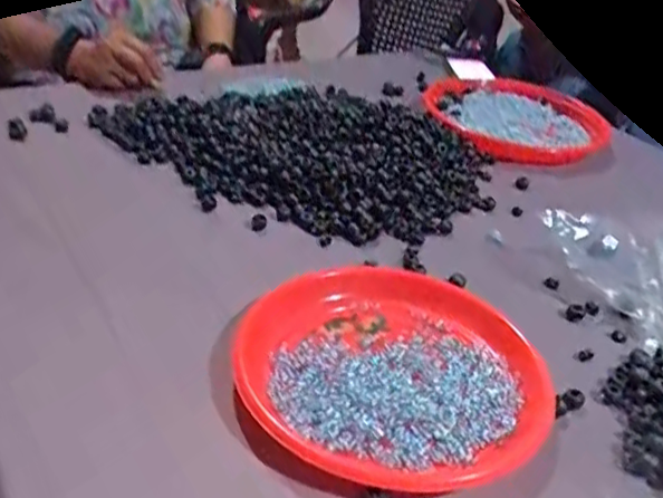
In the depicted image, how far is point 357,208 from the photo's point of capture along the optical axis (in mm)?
696

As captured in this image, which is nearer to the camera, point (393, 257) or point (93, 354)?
point (393, 257)

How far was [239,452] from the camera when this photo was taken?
40.5 centimetres

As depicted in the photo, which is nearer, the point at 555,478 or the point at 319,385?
the point at 555,478

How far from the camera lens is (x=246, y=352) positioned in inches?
19.89

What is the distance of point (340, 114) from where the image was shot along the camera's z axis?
32.69 inches

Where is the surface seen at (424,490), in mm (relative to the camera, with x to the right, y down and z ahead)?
(57, 147, 426)

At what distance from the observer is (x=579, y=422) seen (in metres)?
0.50

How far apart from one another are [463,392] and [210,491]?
19.9cm

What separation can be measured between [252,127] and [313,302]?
1.006 feet

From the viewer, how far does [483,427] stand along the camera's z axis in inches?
19.02

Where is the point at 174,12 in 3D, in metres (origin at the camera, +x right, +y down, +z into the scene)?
(-0.271, -0.407, 1.206)

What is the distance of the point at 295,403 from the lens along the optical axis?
0.48m

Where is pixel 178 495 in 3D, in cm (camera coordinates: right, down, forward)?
(-8.8, 14.1, 40.0)

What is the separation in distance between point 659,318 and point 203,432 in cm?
41.2

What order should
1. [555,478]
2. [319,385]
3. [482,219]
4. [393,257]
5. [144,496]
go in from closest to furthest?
[144,496] → [555,478] → [319,385] → [393,257] → [482,219]

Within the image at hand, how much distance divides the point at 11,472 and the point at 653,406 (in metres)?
0.63

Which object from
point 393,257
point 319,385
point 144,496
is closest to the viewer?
point 144,496

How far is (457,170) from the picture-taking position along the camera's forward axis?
80.6 centimetres

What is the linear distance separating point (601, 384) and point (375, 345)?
177mm

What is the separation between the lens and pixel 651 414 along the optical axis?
1.645 feet

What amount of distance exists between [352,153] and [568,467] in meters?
0.41

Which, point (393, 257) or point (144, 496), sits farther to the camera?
point (393, 257)
